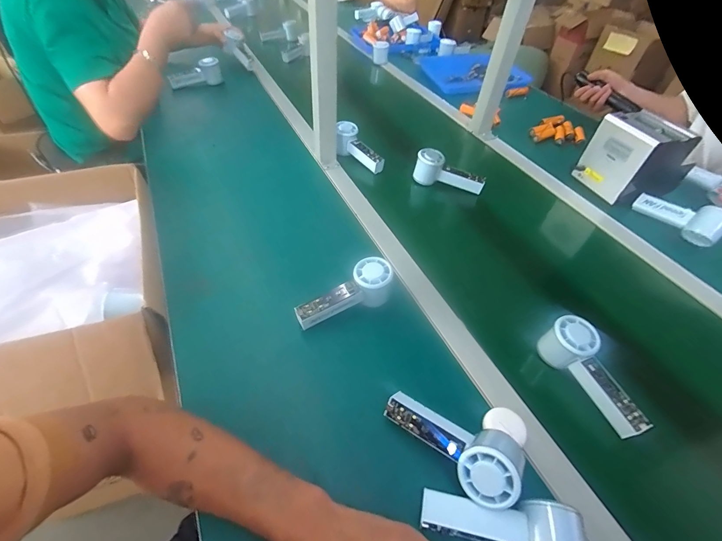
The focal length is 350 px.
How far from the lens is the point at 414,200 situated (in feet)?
2.633

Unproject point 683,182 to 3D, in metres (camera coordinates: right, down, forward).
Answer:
(0.701, -0.190, 0.757)

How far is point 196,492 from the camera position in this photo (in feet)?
1.054

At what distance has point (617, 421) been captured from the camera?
0.420m

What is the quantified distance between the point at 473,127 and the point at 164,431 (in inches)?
37.41

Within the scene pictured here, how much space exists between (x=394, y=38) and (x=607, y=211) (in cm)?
111.8

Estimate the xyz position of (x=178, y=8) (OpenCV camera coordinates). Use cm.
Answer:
(-38.9, -56.1, 74.7)

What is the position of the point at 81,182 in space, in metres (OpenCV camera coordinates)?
(-0.537, -0.169, 0.672)

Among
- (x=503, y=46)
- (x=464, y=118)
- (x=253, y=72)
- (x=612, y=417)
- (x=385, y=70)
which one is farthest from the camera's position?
(x=385, y=70)

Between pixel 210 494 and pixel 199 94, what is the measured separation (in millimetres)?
1111

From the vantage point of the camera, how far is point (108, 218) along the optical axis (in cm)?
68.6

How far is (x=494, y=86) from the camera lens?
2.822 ft

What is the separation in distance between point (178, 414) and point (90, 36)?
0.792 meters

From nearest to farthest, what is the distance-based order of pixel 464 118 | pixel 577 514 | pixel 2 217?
pixel 577 514 → pixel 2 217 → pixel 464 118

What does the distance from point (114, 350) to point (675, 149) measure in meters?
0.992

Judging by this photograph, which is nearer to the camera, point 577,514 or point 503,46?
point 577,514

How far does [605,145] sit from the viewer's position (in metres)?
0.711

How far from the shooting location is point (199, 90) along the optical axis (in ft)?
3.484

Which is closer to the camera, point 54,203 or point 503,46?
point 54,203

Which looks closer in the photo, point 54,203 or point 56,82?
point 54,203

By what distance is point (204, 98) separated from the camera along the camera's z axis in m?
1.068

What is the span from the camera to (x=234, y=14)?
1.619 meters

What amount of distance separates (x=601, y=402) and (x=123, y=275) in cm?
78.6
